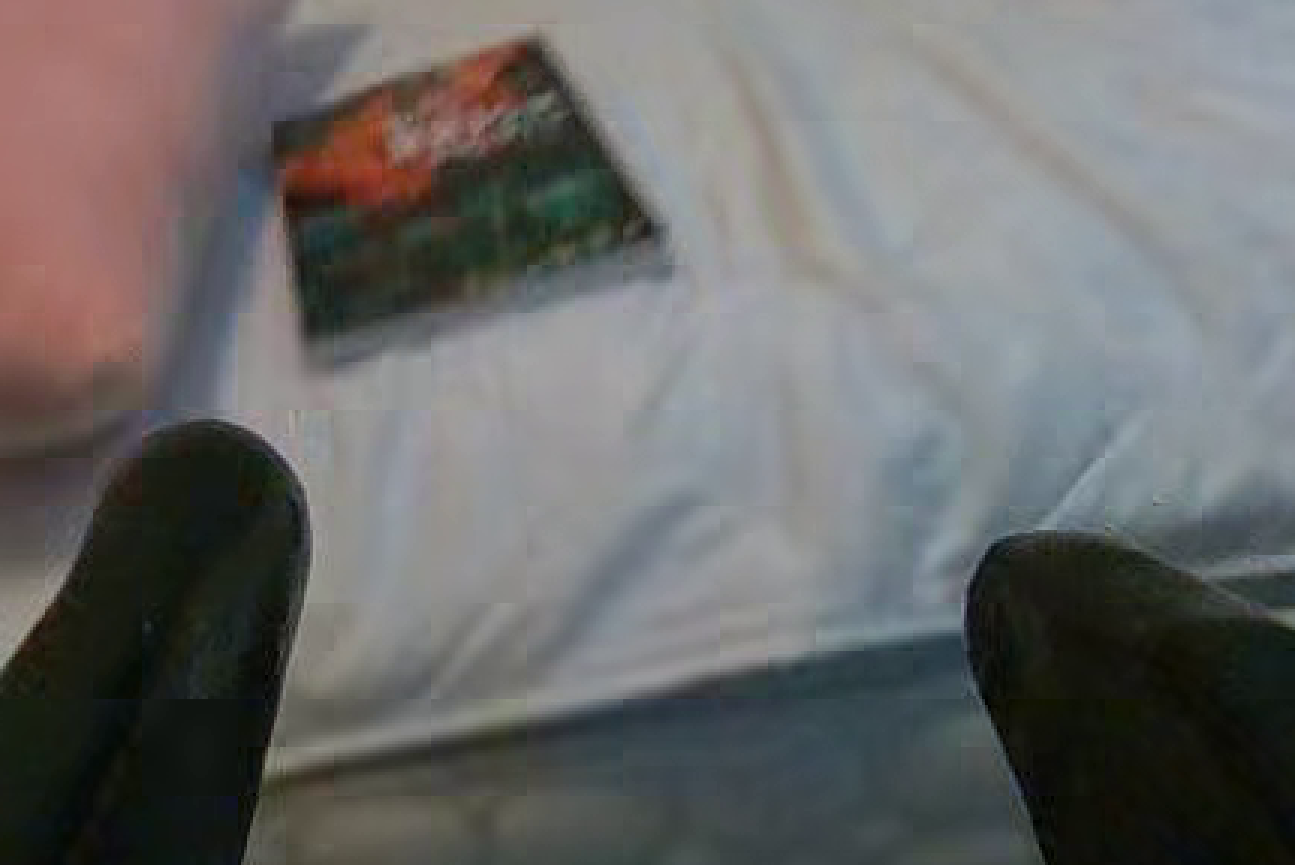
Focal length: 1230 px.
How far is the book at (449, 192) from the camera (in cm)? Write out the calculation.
Actual span ~ 13.5 cm
Edge pixels: (291, 237), (607, 149)
Span in the image = sqrt((607 - 291)**2 + (237 - 149)**2) = 328 px
Depth = focal length * actual span / span in the image = 1230 * 13.5 / 328 = 50.6 cm
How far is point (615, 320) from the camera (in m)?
0.440
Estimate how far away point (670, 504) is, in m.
0.395
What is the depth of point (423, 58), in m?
0.630
